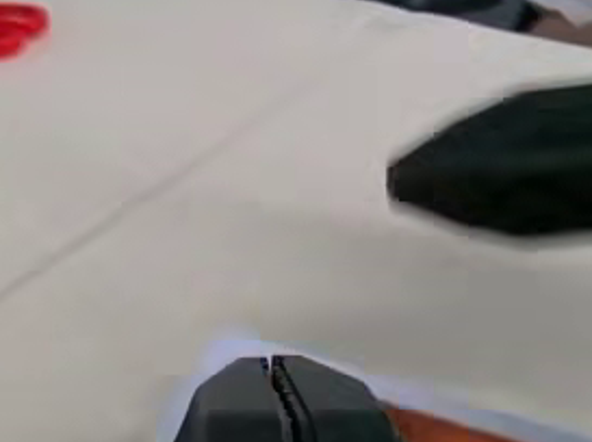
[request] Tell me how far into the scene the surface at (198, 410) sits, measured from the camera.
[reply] The depth is 75 mm.
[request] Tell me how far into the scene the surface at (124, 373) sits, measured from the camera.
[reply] The depth is 248 mm.
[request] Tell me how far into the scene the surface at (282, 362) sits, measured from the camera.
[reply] The depth is 91 mm.
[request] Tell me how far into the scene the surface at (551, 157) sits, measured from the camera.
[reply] The depth is 172 mm.
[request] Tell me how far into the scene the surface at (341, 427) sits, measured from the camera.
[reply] The depth is 74 mm.
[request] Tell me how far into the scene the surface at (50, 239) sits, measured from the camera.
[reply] The depth is 311 mm.
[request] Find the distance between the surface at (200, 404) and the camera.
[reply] Maybe 76 mm.
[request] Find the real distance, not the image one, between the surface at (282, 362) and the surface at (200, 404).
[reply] Just about 16 mm.
